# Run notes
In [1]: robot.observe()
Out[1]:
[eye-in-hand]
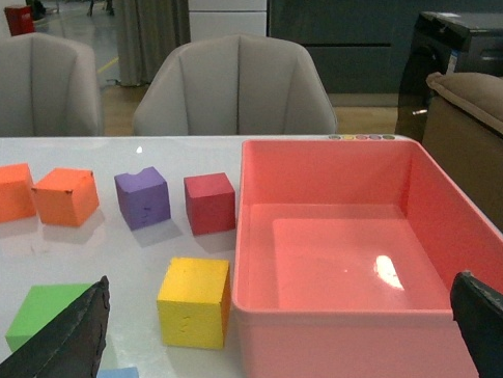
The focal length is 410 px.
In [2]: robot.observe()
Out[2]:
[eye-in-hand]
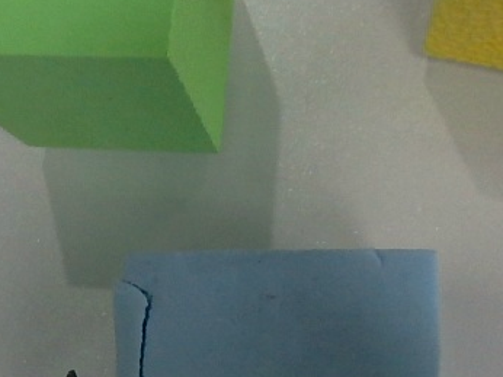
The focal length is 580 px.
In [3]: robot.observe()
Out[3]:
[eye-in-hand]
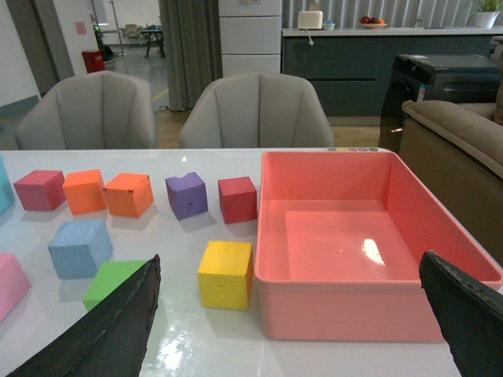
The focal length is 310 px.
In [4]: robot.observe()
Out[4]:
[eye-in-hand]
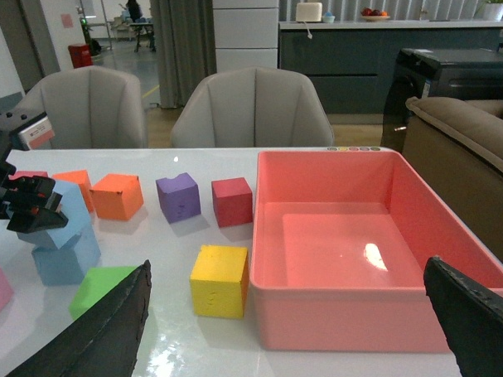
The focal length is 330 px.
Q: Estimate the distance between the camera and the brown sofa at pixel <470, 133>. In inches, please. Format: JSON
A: {"estimate_in": 49.2}
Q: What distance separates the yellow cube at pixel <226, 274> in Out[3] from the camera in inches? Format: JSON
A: {"estimate_in": 14.6}
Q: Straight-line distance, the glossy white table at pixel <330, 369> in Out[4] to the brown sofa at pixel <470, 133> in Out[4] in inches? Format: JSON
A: {"estimate_in": 48.8}
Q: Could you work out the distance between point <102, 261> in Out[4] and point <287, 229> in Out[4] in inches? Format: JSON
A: {"estimate_in": 11.7}
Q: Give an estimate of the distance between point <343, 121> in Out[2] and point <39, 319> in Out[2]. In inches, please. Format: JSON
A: {"estimate_in": 4.5}
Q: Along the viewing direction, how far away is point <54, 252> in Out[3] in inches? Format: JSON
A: {"estimate_in": 16.6}
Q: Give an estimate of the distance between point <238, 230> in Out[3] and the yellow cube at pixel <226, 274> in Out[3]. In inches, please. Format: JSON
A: {"estimate_in": 7.2}
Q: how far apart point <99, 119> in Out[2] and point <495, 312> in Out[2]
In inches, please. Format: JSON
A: {"estimate_in": 5.0}
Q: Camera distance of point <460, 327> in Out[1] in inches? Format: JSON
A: {"estimate_in": 3.9}
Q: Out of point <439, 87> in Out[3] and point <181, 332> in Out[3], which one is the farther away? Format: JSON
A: {"estimate": "point <439, 87> in Out[3]"}
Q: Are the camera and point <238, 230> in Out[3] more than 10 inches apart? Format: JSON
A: {"estimate": true}
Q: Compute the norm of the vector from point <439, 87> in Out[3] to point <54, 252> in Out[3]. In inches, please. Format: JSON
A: {"estimate_in": 74.9}
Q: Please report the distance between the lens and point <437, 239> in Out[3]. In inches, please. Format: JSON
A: {"estimate_in": 16.5}
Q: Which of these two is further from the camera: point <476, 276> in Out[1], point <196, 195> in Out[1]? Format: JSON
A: {"estimate": "point <196, 195> in Out[1]"}
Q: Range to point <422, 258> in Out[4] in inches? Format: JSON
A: {"estimate_in": 18.5}
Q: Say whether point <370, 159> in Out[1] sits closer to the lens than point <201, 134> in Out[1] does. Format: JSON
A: {"estimate": true}
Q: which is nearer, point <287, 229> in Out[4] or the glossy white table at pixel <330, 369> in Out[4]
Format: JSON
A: {"estimate": "glossy white table at pixel <330, 369> in Out[4]"}
